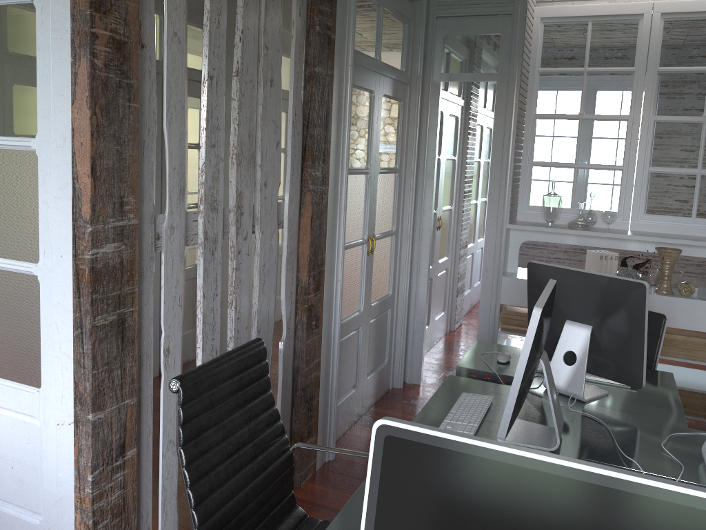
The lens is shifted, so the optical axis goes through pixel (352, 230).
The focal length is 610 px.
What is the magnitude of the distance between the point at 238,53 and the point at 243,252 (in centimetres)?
75

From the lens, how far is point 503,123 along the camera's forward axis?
157 inches

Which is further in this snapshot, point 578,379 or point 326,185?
point 326,185

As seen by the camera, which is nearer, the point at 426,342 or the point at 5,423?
the point at 5,423

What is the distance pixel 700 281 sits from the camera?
6.96m

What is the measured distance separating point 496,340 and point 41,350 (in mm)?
2893

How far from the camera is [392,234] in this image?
404 cm

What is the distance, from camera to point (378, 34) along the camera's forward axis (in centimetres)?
349

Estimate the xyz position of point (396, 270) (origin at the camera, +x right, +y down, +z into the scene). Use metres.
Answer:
(0.29, 0.27, 4.15)

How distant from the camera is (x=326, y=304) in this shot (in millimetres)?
3043

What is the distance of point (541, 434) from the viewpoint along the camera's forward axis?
199cm

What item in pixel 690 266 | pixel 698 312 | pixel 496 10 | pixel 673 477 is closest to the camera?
pixel 673 477

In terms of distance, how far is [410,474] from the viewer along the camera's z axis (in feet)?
2.99

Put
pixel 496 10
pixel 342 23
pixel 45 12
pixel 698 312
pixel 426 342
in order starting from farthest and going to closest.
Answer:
pixel 426 342 > pixel 496 10 > pixel 698 312 > pixel 342 23 > pixel 45 12

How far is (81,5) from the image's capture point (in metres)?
1.55

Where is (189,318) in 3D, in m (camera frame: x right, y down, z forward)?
(-1.23, 0.66, 4.59)

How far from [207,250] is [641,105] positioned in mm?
3103

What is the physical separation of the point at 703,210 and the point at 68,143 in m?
3.70

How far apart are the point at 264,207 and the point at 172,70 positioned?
2.42 feet

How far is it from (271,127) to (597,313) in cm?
147

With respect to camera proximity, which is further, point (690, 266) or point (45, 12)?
point (690, 266)

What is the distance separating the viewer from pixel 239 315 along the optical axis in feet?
7.87

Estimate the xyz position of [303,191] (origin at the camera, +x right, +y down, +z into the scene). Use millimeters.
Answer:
(-226, -180, 2796)
